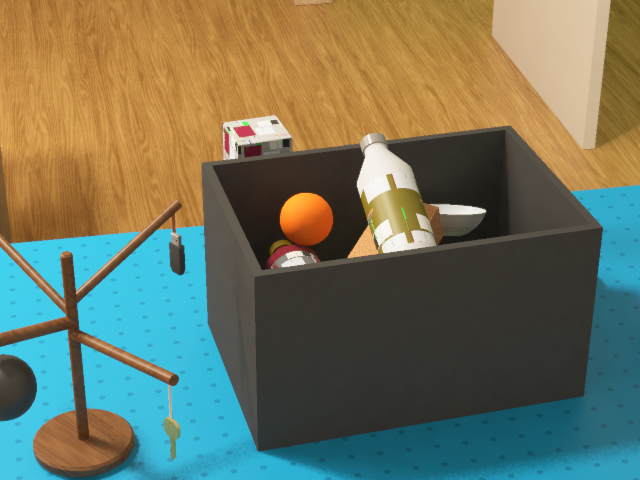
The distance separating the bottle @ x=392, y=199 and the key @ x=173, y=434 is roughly 0.4 meters.
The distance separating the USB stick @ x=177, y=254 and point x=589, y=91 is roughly 2.4 meters.
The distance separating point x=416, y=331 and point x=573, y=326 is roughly 0.2 meters.
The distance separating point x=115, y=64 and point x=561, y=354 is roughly 3.0 meters.
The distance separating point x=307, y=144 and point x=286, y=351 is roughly 2.4 meters.
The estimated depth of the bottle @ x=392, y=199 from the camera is 1.6 meters.
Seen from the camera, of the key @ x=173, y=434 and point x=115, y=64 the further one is point x=115, y=64.
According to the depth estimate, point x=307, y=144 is 3.9 meters from the camera.
